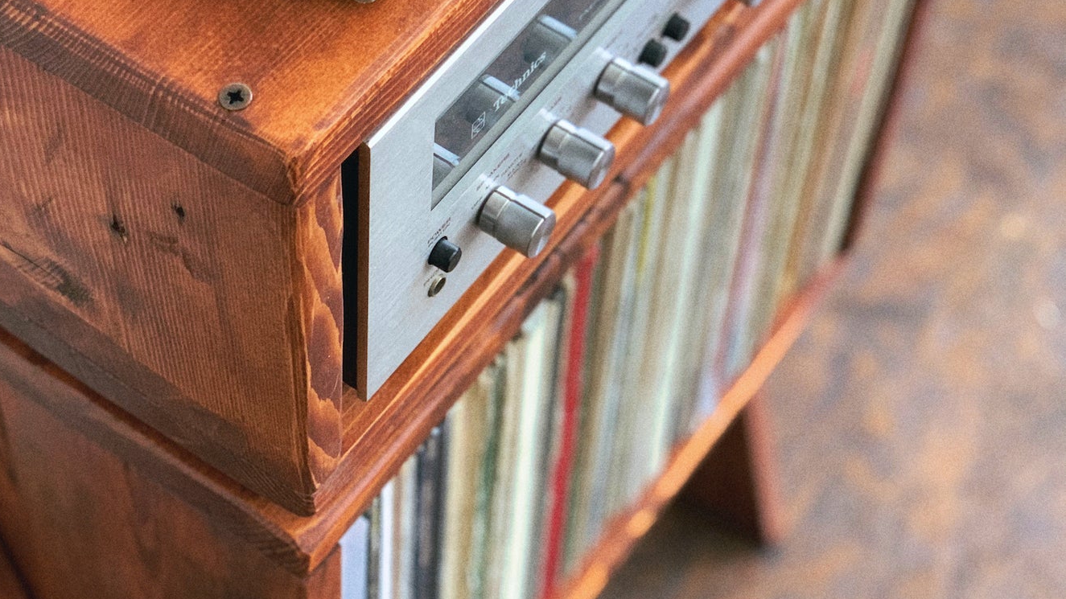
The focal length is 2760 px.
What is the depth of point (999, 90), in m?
2.57
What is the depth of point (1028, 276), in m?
2.42
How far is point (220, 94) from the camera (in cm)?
111.7
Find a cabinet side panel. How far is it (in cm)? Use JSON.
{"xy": [146, 265], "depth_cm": 123.5}
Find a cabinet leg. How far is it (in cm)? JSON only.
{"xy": [741, 479], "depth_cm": 218.1}
